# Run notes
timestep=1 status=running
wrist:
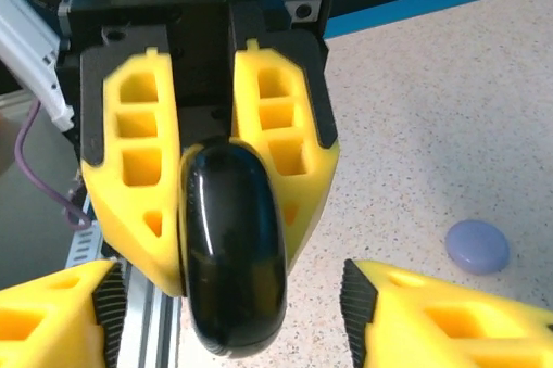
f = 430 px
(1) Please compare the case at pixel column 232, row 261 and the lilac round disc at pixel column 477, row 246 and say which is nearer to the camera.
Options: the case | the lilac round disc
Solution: the case
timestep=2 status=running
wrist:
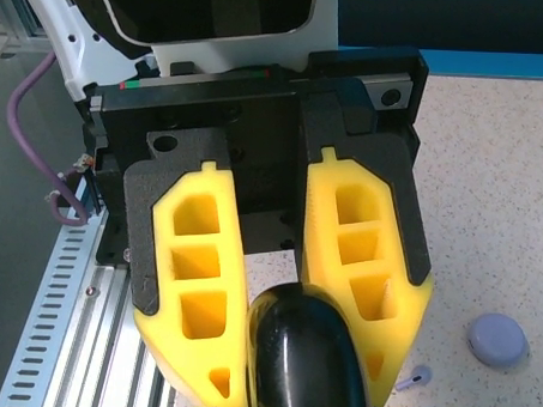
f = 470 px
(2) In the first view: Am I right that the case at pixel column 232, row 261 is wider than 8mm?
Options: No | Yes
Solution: Yes
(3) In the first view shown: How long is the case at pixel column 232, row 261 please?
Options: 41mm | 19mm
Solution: 41mm
